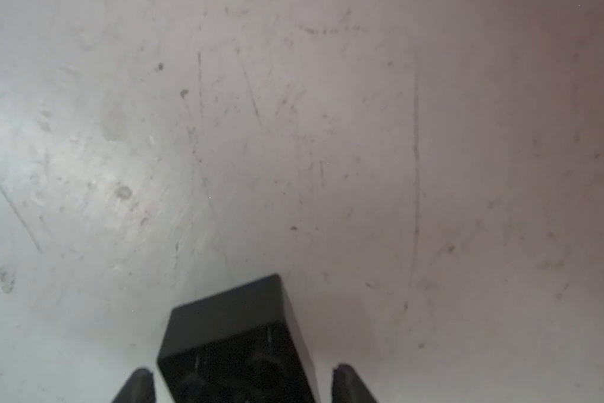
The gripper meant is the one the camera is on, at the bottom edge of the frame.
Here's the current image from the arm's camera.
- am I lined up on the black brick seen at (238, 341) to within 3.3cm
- Yes.
